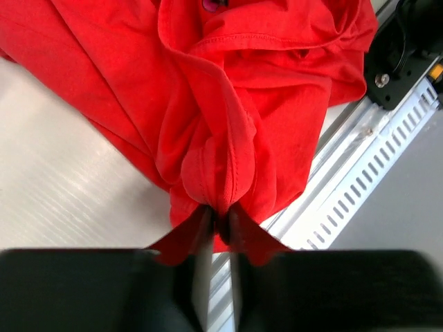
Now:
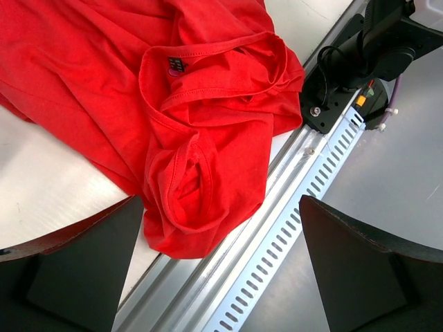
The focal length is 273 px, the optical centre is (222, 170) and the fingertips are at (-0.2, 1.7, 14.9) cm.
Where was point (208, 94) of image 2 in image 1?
[254, 42]
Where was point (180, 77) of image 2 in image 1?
[220, 13]
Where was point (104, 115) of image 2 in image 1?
[110, 59]
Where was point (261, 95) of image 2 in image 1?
[320, 50]
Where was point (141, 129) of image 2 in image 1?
[157, 83]
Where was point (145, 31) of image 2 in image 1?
out of view
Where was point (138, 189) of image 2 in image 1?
[150, 161]
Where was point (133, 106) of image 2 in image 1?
[149, 50]
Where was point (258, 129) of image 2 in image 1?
[311, 96]
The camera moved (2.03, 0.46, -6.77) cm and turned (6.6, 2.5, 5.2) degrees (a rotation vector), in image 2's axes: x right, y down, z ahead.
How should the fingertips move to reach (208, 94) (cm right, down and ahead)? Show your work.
In image 1: (254, 42)
Lens distortion: small
Without the rotation = (254, 42) rotated by (-6.6, -2.5, -5.2) degrees = (231, 77)
Parallax in x = 231 − 208 = 23 px
Pixels from centre = 231 − 222 = 9 px
Depth = (focal length × move right − pixels from centre × move ahead) ÷ parallax = (273 × 2.03 − 9 × (-6.77)) ÷ 23 = (554.19 − (-60.93)) ÷ 23 = 615.12 ÷ 23 = 26.7 cm
Right of the camera = (x − centre x) × depth ÷ focal length = (208 − 222) × 26.7 ÷ 273 = -1.4 cm
Down from the camera = (y − centre y) × depth ÷ focal length = (94 − 170) × 26.7 ÷ 273 = -7.4 cm
From the fingertips = (right, down, depth) − fingertips = (-1.4, -7.4, 26.7) − (-0.2, 1.7, 14.9) = (-1.2, -9.1, 11.8) cm
Between the fingers? no
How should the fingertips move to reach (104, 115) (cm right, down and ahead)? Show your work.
In image 1: (110, 59)
Lens distortion: small
Without the rotation = (110, 59) rotated by (-6.6, -2.5, -5.2) degrees = (92, 103)
Parallax in x = 92 − 104 = -12 px
Pixels from centre = 92 − 222 = -130 px
Depth = (focal length × move right − pixels from centre × move ahead) ÷ parallax = (273 × 2.03 − (-130) × (-6.77)) ÷ (-12) = (554.19 − 880.1) ÷ (-12) = -325.91 ÷ (-12) = 27.2 cm
Right of the camera = (x − centre x) × depth ÷ focal length = (104 − 222) × 27.2 ÷ 273 = -11.8 cm
Down from the camera = (y − centre y) × depth ÷ focal length = (115 − 170) × 27.2 ÷ 273 = -5.5 cm
From the fingertips = (right, down, depth) − fingertips = (-11.8, -5.5, 27.2) − (-0.2, 1.7, 14.9) = (-11.6, -7.2, 12.3) cm
Between the fingers? no
